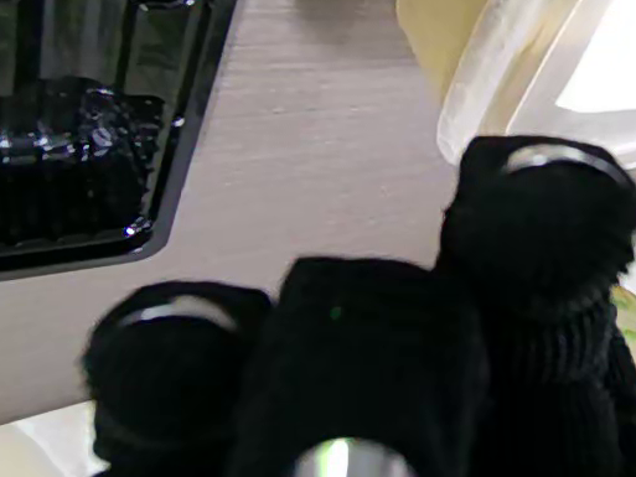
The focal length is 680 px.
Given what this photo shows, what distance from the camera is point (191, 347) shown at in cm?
6.6

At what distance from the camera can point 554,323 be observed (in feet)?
0.209

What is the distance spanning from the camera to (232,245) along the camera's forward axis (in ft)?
1.001

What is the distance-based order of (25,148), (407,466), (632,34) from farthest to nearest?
(25,148)
(632,34)
(407,466)

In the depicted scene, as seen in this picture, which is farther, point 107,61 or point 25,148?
point 25,148

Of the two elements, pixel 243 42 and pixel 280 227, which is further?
pixel 280 227

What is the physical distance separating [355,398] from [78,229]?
17.8 cm

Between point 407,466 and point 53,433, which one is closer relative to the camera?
point 407,466

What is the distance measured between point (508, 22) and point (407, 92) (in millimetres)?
107

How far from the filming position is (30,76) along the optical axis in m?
0.158

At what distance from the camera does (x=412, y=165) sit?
30.7 centimetres

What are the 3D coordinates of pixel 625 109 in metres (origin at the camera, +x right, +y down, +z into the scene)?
(0.099, -0.041, 0.204)

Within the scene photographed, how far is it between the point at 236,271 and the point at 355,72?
0.401 feet

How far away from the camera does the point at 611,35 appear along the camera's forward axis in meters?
0.171

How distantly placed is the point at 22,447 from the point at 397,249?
19.9 cm

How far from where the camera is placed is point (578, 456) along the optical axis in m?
0.065

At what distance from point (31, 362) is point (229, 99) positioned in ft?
0.534

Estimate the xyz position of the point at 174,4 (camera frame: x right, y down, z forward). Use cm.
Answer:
(-3.1, -5.2, 15.1)

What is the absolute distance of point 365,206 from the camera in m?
0.323

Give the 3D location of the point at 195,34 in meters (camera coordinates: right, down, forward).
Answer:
(-0.028, -0.047, 0.158)

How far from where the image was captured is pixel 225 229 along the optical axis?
11.59 inches

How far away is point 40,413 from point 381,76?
24.2cm

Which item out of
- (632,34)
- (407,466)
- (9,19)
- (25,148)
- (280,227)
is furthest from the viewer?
(280,227)
